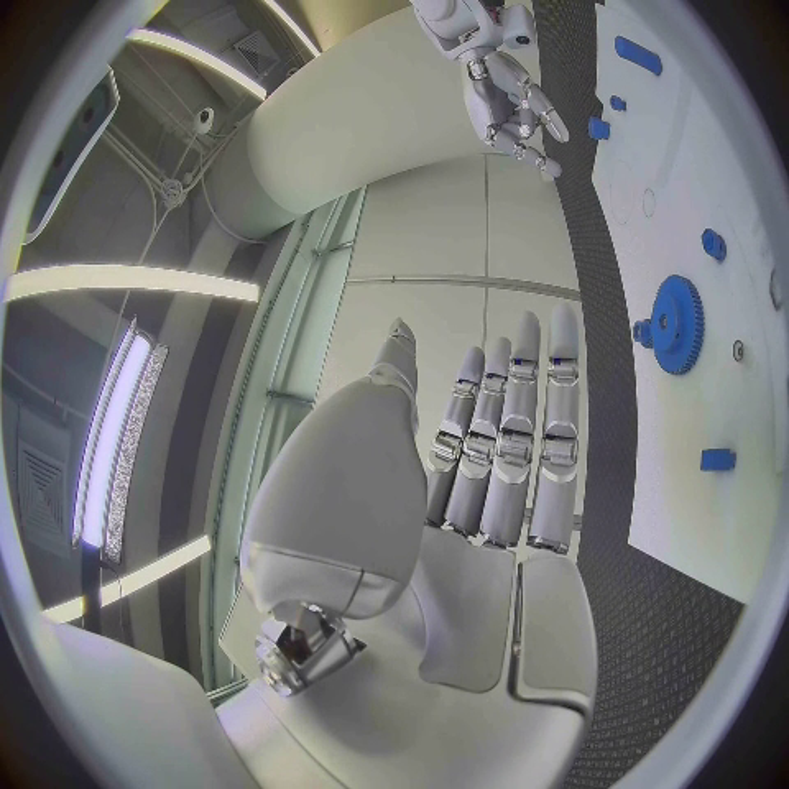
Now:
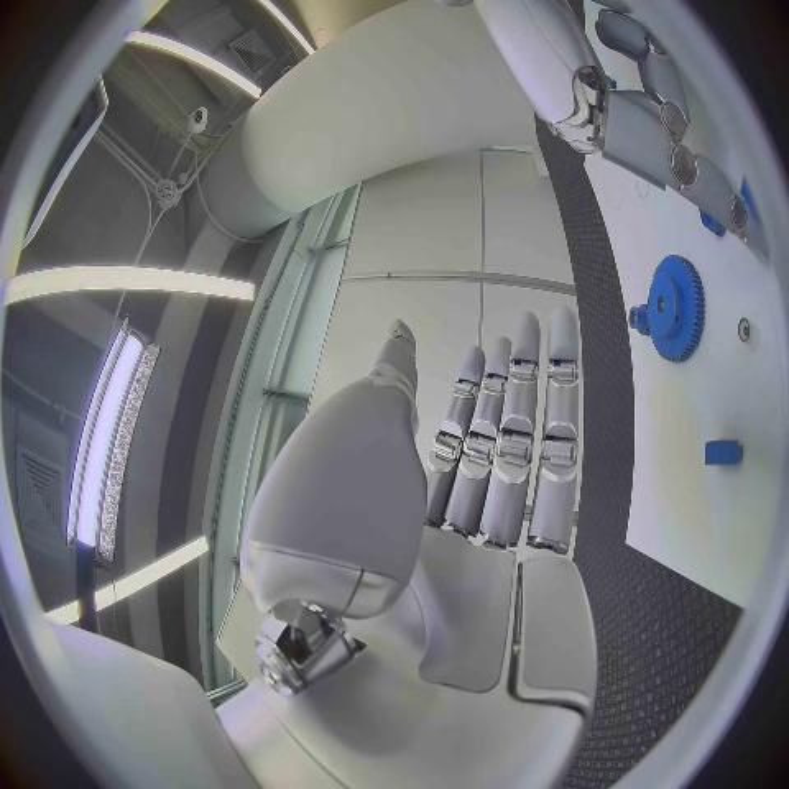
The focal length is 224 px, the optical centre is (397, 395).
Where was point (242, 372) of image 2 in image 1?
[246, 372]
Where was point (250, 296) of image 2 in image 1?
[255, 298]
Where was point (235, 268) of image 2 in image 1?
[240, 269]
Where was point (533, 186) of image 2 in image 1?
[537, 191]
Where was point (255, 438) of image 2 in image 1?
[258, 438]
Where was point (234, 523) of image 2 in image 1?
[236, 523]
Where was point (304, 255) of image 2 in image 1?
[308, 257]
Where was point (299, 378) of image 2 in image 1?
[303, 379]
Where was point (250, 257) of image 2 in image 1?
[254, 258]
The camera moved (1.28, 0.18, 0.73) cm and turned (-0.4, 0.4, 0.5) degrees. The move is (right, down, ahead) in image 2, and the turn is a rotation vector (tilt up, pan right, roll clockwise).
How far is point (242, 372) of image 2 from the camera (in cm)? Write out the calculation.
Same point in image 1: (246, 372)
Lens distortion: too large to triangulate
Estimated depth: about 148.9 cm
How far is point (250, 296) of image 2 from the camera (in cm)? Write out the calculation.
Same point in image 1: (255, 298)
Lens distortion: too large to triangulate
Estimated depth: about 135.2 cm
